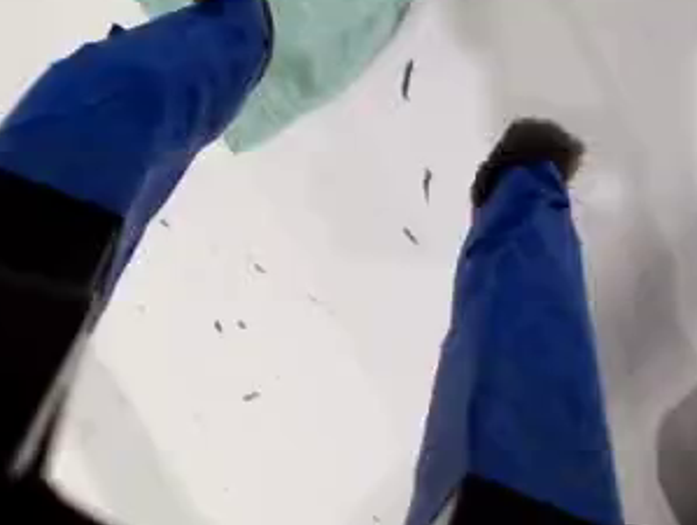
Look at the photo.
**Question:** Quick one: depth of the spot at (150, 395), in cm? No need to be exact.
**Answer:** 39 centimetres.

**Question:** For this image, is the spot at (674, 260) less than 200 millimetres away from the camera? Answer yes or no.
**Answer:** No.

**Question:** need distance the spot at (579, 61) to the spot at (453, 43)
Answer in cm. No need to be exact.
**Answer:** 4 centimetres.

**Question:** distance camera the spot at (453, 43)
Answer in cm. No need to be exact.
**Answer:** 31 centimetres.

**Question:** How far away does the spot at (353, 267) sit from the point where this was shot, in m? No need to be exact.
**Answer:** 0.34 metres.

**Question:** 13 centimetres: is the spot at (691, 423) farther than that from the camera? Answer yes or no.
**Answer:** Yes.

